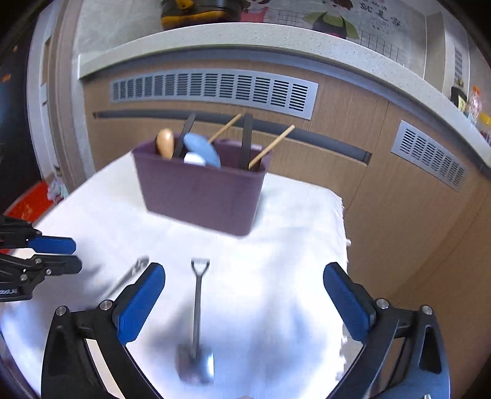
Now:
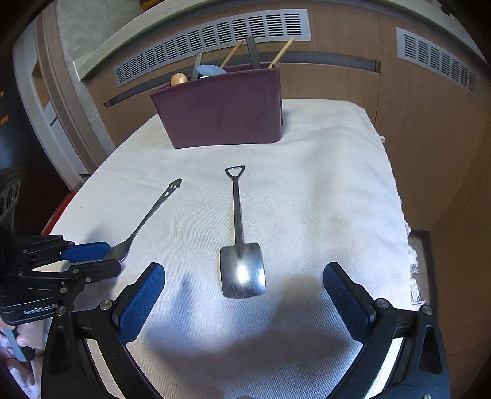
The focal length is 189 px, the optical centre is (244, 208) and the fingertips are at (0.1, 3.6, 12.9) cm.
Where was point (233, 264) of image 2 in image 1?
[189, 360]
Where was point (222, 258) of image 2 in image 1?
[179, 352]
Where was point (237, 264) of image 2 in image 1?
[193, 360]
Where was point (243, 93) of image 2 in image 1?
[224, 189]
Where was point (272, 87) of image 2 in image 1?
[252, 191]
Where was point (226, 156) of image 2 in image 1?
[194, 241]
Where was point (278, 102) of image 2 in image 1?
[254, 203]
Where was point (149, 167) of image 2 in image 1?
[119, 226]
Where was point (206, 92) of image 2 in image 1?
[186, 175]
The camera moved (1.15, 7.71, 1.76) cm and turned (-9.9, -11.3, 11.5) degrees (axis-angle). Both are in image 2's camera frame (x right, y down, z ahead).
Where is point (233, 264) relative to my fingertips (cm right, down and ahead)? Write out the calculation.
Same point in image 1: (189, 360)
Lens distortion: too large to triangulate
Depth ~ 14.0 cm
Right of the camera ~ -0.8 cm
Down from the camera ~ 4.3 cm
Offset = (right, down, depth) - fingertips = (-0.8, 4.3, 14.0) - (0.1, 3.6, 12.9) = (-0.9, 0.7, 1.1) cm
Between the fingers? maybe
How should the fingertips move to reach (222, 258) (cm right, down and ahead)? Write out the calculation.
Same point in image 1: (179, 352)
Lens distortion: too large to triangulate
Depth ~ 14.5 cm
Right of the camera ~ -1.8 cm
Down from the camera ~ 4.0 cm
Offset = (right, down, depth) - fingertips = (-1.8, 4.0, 14.5) - (0.1, 3.6, 12.9) = (-1.9, 0.4, 1.6) cm
Between the fingers? maybe
